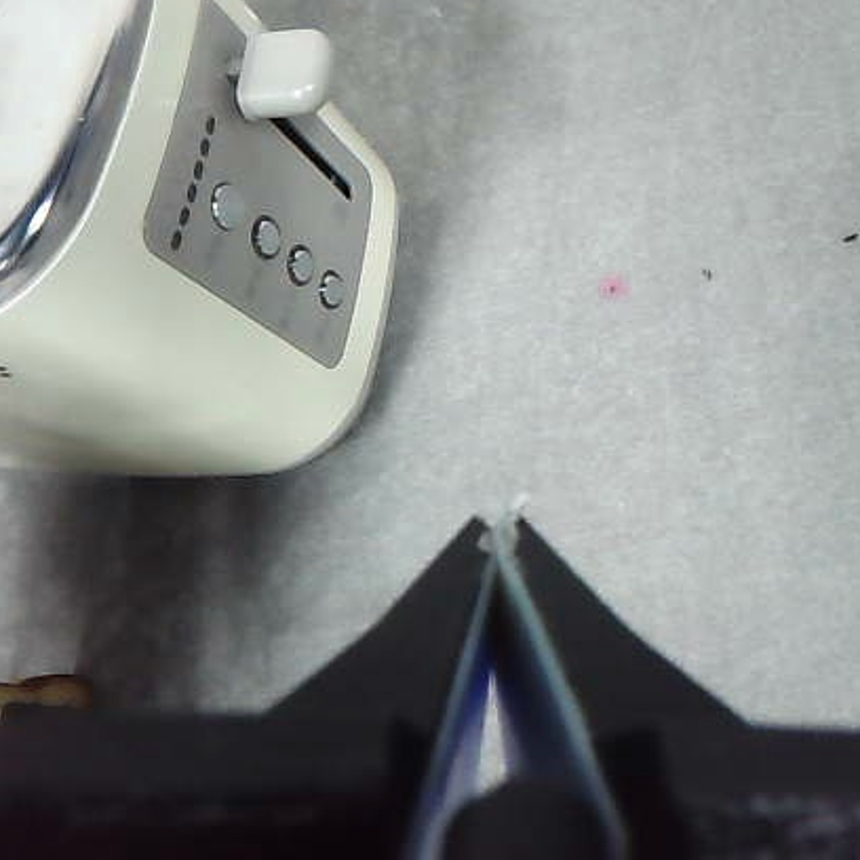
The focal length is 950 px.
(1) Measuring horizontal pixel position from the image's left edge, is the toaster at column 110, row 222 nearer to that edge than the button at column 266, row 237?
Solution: yes
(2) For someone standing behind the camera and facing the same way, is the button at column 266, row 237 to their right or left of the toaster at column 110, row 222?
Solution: right
